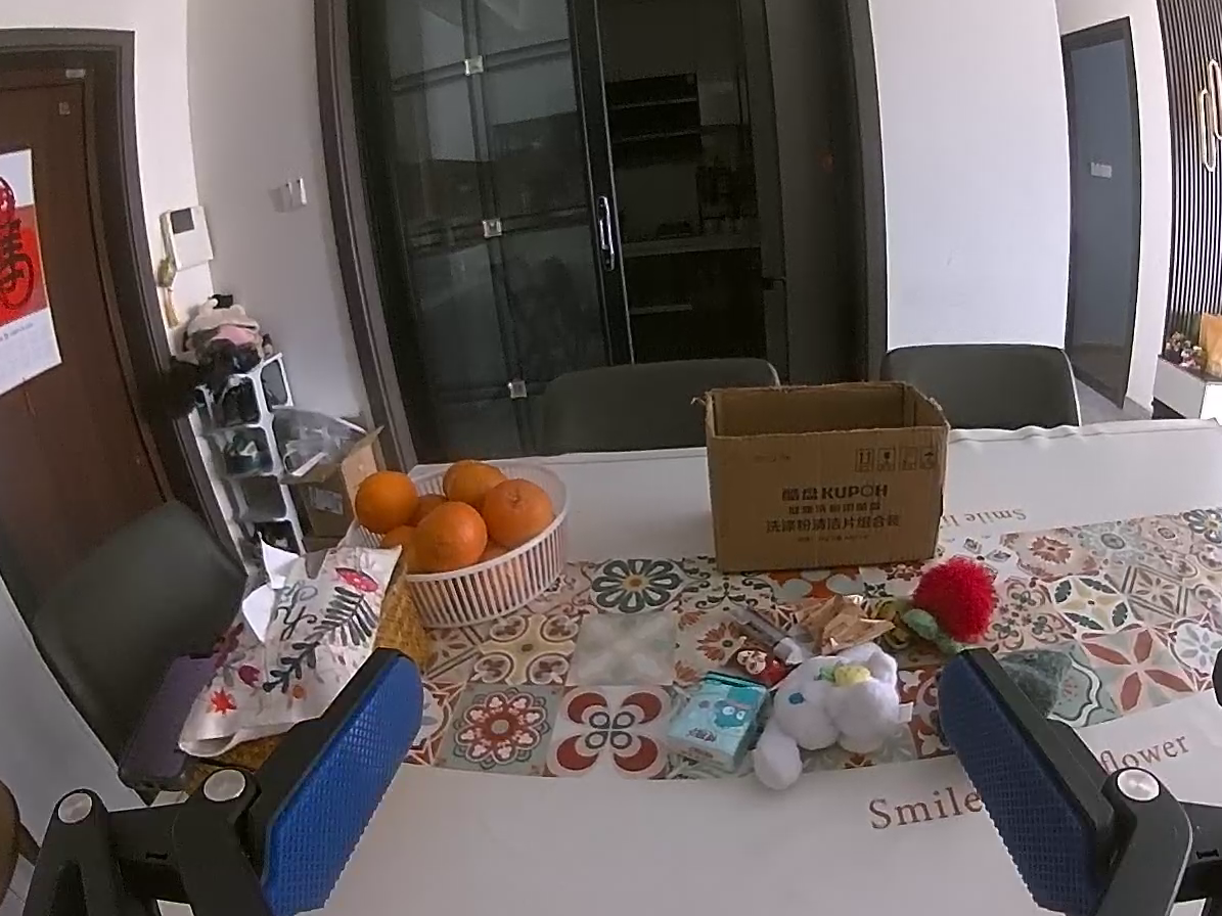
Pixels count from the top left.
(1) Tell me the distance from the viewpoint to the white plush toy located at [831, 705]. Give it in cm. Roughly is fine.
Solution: roughly 40 centimeters
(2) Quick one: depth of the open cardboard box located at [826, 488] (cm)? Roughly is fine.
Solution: roughly 58 centimeters
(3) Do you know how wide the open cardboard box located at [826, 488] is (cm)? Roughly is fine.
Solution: roughly 23 centimeters
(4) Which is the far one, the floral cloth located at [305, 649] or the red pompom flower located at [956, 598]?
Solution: the red pompom flower
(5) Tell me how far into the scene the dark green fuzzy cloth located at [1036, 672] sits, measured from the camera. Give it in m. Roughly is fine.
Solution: roughly 0.40 meters
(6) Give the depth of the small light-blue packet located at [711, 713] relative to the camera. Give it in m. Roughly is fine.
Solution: roughly 0.44 meters
